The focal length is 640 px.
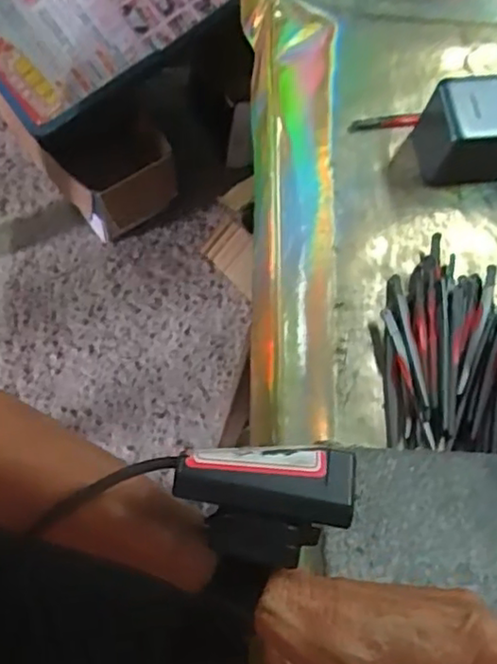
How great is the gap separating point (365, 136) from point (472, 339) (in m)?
0.178

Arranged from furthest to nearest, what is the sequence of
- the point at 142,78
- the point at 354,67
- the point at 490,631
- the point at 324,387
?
the point at 142,78 → the point at 354,67 → the point at 324,387 → the point at 490,631

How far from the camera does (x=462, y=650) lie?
0.229 meters

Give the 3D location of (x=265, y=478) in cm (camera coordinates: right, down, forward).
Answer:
(0.6, 5.6, 23.8)

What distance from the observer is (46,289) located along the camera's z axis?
1.016 m

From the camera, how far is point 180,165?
3.708 feet

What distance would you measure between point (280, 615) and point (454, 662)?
66mm

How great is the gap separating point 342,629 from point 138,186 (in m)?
0.814

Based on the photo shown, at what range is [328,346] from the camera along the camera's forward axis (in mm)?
441

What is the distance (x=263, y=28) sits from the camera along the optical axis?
58.8 centimetres

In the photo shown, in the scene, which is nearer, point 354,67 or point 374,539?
point 374,539

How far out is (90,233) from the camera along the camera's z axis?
1054 millimetres

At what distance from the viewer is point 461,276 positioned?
452 millimetres

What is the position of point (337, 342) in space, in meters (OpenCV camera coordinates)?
(0.060, 0.010, 0.441)

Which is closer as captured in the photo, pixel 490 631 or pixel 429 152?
pixel 490 631

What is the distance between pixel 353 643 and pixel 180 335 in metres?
0.802

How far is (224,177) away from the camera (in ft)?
3.792

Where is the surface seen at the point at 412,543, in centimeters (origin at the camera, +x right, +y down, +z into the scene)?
(8.8, 11.5, 33.9)

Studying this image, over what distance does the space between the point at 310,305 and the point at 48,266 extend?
67.7cm

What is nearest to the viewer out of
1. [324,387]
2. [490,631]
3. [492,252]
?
[490,631]

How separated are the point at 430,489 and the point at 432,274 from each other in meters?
0.164

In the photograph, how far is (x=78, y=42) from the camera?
38.68 inches

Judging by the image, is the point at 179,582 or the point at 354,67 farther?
the point at 354,67
